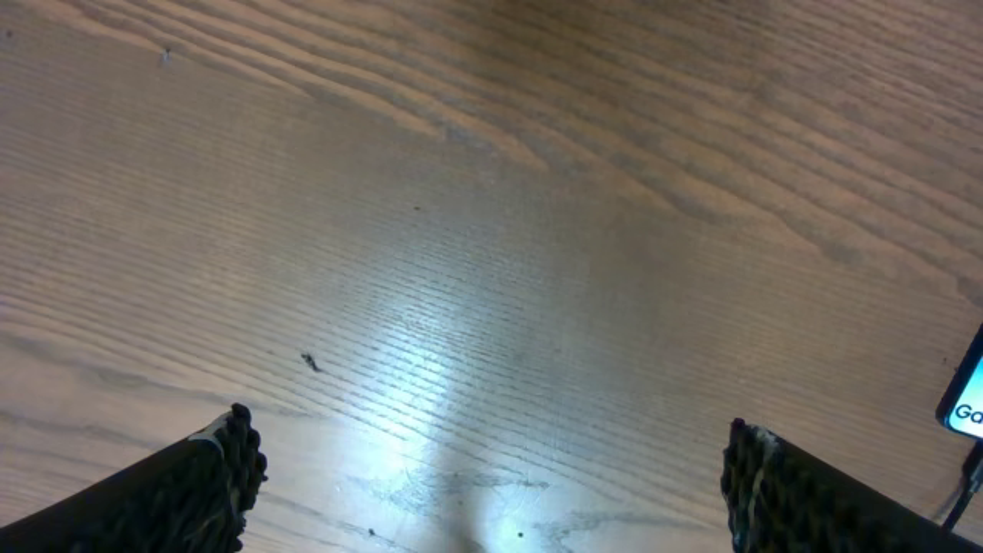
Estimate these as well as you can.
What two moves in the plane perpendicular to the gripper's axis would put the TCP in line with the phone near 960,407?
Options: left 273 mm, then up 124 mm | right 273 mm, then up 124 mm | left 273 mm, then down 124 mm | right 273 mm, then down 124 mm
right 273 mm, then down 124 mm

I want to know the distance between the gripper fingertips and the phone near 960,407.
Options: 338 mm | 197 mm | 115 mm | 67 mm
338 mm

